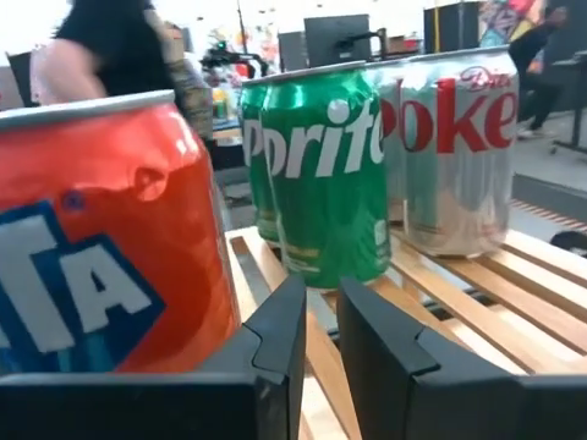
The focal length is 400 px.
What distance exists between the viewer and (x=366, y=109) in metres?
0.195

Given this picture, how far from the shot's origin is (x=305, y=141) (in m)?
0.194

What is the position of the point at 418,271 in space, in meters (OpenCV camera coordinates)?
(0.076, 0.032, 0.243)

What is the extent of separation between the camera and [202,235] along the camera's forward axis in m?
0.100

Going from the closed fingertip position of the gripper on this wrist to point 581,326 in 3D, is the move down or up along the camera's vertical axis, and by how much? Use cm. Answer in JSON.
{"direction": "down", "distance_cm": 2.9}

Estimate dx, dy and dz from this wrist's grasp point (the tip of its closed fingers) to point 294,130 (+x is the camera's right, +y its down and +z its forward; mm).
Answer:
(-8, -64, 85)

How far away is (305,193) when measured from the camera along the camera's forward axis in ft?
0.672

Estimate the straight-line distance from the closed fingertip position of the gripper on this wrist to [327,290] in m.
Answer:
0.115

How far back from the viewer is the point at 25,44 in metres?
4.199

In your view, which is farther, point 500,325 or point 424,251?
point 424,251

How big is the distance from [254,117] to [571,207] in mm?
3140

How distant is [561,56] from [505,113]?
14.328ft

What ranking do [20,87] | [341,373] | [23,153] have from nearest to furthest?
[23,153], [341,373], [20,87]

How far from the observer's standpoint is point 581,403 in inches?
1.39

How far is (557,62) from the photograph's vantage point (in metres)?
3.668

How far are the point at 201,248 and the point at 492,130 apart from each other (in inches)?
7.27

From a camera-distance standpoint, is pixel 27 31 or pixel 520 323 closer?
pixel 520 323

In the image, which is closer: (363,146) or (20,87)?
(363,146)

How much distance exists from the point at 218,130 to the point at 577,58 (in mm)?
3136

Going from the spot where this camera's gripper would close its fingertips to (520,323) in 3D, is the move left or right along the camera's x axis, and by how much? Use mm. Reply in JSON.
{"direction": "right", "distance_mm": 107}

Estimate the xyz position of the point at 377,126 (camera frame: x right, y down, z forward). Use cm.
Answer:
(4.3, -4.8, 20.4)

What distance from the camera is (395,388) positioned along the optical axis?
0.212 ft

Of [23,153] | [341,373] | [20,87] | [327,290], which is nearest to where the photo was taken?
[23,153]

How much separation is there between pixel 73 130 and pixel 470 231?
22.0cm

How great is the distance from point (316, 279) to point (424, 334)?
152mm

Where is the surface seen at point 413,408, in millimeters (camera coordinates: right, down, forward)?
(18, 28, 58)

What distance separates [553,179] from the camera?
10.784 ft
